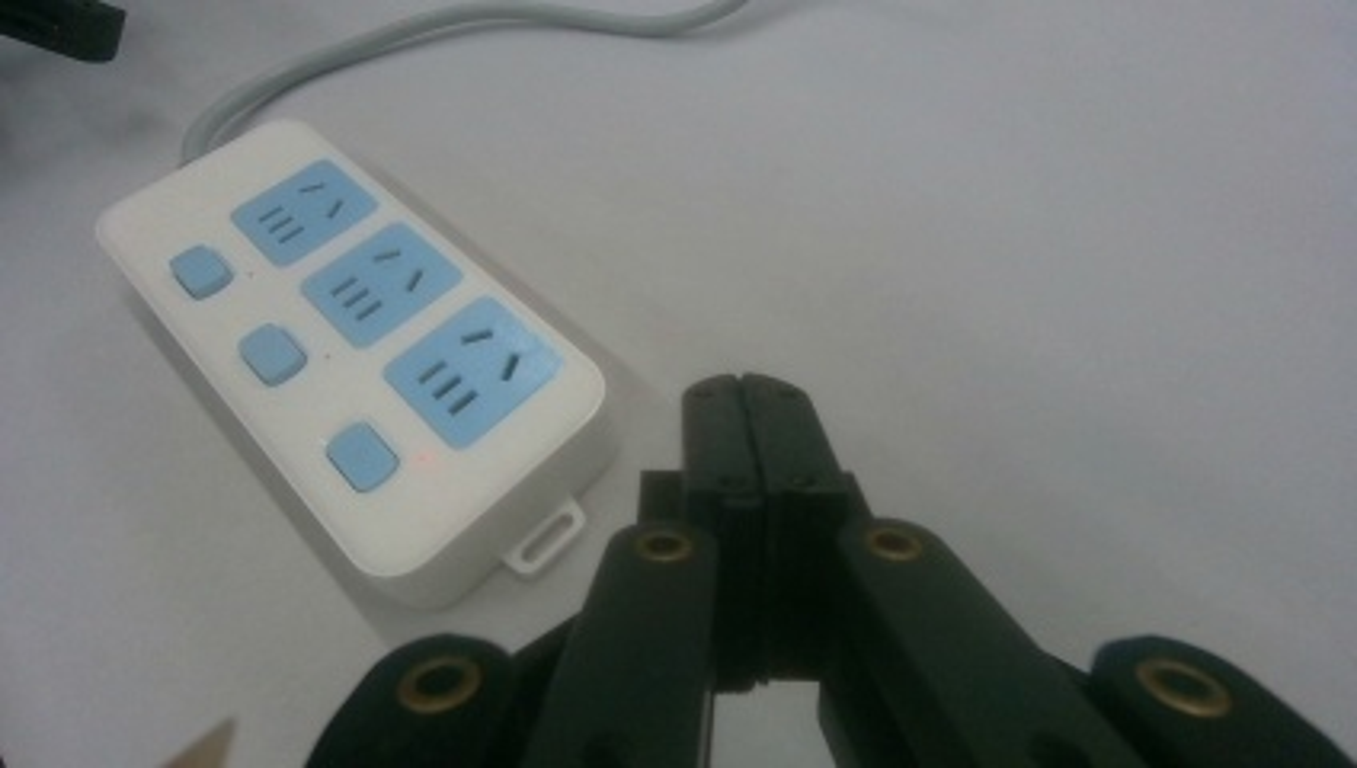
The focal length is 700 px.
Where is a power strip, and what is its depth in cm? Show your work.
Position in the image: (408, 392)
Edges: (256, 442), (478, 268)
Size in the image = sqrt((478 - 256)^2 + (442 - 268)^2) = 282 px
Real size ≈ 6.8 cm
Depth = focal length * real size / size in the image = 700 * 6.8 / 282 = 16.9 cm
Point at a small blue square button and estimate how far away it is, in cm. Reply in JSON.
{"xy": [360, 456], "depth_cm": 16.0}
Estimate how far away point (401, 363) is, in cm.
17.3
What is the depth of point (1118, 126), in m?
0.252
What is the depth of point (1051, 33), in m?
0.283
